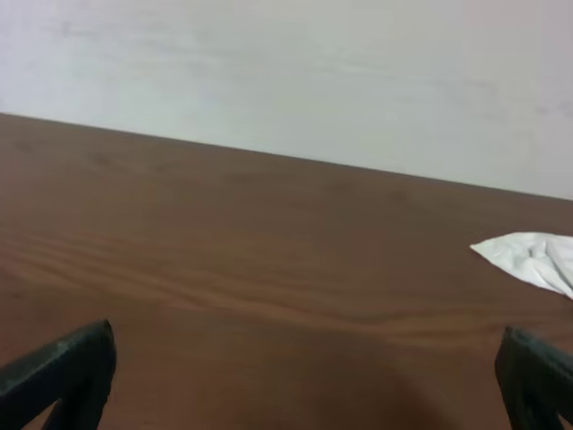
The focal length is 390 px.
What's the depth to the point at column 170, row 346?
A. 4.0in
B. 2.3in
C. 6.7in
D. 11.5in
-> D
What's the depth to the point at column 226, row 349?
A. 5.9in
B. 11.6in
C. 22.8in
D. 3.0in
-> B
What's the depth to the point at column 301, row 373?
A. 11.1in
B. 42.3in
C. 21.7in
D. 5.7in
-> A
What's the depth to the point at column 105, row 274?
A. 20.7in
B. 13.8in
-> B
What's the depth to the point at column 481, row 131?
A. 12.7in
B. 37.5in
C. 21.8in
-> C
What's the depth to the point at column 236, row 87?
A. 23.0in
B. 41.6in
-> A
